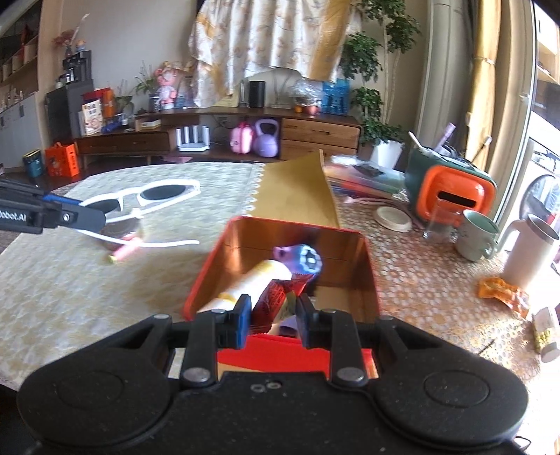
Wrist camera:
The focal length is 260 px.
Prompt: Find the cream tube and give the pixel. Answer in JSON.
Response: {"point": [256, 280]}

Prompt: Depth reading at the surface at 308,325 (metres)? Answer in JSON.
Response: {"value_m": 0.099}

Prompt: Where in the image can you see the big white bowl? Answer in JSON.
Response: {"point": null}

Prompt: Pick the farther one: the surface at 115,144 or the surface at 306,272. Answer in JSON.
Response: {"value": "surface at 115,144"}

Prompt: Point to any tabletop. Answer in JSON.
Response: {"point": [70, 280]}

